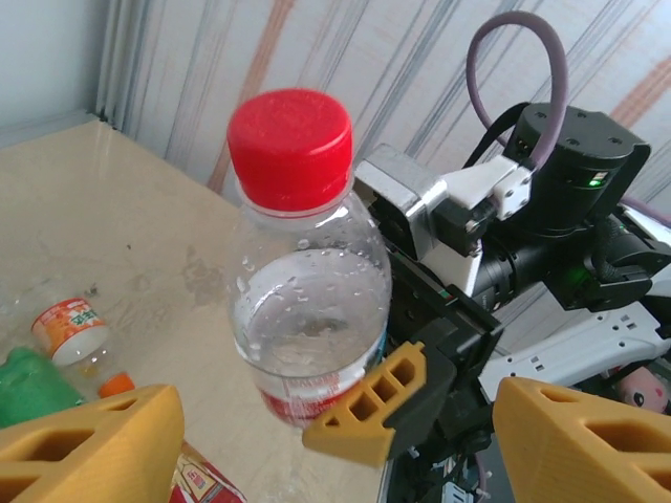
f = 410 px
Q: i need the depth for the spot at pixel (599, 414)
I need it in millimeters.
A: Its depth is about 72 millimeters.
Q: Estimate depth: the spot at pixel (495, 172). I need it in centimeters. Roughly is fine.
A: 17 centimeters or so.
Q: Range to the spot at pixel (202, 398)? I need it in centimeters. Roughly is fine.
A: The depth is 48 centimeters.
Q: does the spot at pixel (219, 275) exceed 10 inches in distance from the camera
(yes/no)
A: Yes.
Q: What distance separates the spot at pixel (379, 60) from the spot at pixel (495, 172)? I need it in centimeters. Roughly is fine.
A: About 54 centimeters, straight-line.
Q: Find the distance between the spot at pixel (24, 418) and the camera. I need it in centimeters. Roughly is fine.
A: Roughly 34 centimeters.
